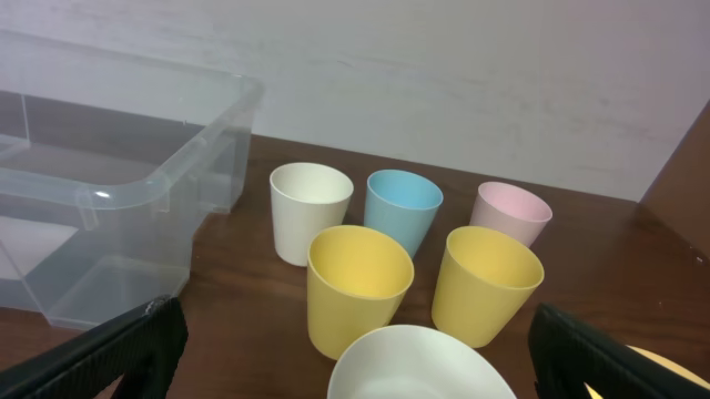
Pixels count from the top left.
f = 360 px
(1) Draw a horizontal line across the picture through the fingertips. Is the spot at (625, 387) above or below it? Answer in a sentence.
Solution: In the picture, the spot at (625, 387) is below the fingertips.
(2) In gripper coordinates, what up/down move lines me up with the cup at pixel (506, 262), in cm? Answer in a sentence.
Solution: For the arm to point straight at the cup at pixel (506, 262), its up/down shift in the tool frame is 10.9 centimetres down.
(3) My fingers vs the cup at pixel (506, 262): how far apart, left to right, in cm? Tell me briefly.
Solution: 13.3 centimetres to the right, approximately.
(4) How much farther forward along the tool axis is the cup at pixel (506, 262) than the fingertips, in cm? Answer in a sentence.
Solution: I'd say 19.0 centimetres.
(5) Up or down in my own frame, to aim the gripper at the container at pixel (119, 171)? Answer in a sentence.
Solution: In the tool frame, pointing straight at the container at pixel (119, 171) requires the gripper to move down.
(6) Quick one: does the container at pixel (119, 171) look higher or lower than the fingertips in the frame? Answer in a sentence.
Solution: In the frame, the container at pixel (119, 171) appears higher than the fingertips.
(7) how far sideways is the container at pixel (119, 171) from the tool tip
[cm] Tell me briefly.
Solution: 27.4 centimetres to the left, approximately.
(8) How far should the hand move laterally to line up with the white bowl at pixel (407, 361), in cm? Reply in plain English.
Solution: Roughly 3.9 centimetres to the right for the white bowl at pixel (407, 361).
